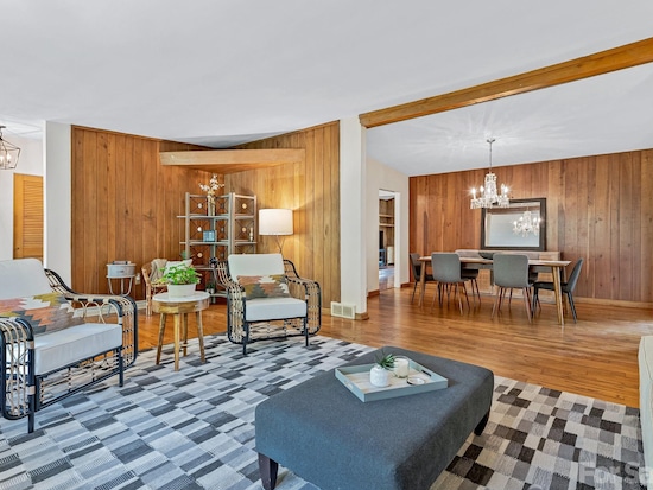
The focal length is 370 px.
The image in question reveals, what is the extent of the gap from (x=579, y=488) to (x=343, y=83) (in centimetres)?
339

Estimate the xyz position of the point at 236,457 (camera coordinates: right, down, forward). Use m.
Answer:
(-0.43, 1.01, 1.73)

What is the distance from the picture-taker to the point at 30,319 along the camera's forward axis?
87.6 inches

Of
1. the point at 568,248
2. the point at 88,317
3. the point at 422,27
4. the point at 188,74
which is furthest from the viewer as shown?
the point at 568,248

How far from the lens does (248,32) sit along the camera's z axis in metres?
2.62

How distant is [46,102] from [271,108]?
2.37 m

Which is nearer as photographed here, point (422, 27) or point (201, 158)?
point (422, 27)

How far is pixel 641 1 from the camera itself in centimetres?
236

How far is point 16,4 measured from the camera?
2.24 metres

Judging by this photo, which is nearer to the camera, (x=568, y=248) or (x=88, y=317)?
(x=88, y=317)

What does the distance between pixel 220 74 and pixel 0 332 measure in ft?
8.41

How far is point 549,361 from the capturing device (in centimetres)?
310

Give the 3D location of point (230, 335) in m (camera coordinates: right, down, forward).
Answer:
(-0.89, 0.84, 3.41)

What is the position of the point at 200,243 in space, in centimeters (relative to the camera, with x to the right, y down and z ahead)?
(-204, -2, 589)

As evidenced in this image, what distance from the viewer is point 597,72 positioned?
3108 mm

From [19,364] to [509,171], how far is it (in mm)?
7471

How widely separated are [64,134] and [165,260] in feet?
6.60

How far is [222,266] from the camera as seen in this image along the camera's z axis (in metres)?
4.49

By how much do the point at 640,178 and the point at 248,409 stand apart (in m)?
6.80

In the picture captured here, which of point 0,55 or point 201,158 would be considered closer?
point 0,55

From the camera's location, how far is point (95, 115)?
14.3ft

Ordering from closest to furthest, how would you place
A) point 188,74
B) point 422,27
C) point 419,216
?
point 422,27 → point 188,74 → point 419,216

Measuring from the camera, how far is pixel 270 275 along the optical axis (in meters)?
3.79
